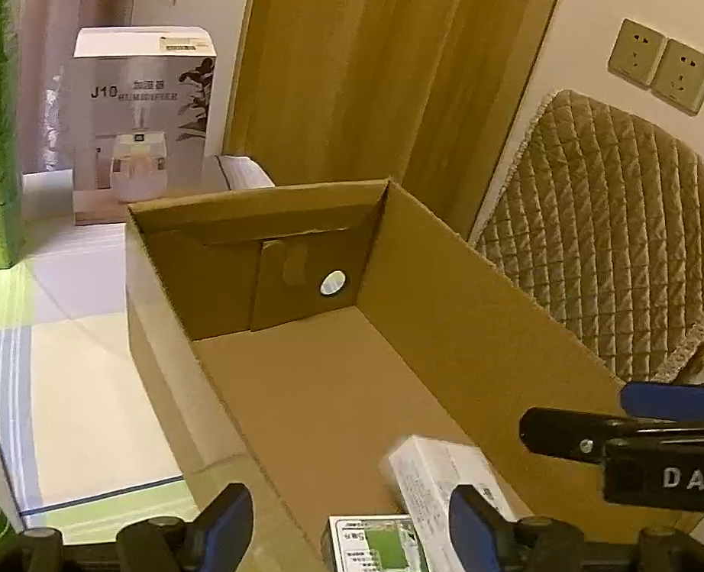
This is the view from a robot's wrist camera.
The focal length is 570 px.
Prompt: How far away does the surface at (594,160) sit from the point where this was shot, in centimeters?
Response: That's 74.4 cm.

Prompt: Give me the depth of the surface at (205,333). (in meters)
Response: Estimated at 0.432 m.

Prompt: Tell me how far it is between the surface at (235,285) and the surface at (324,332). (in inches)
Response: They're about 3.7 in apart.

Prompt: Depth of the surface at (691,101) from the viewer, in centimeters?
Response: That's 64.9 cm.

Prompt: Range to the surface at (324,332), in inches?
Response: Its depth is about 18.7 in.

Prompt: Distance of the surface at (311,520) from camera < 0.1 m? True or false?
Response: false

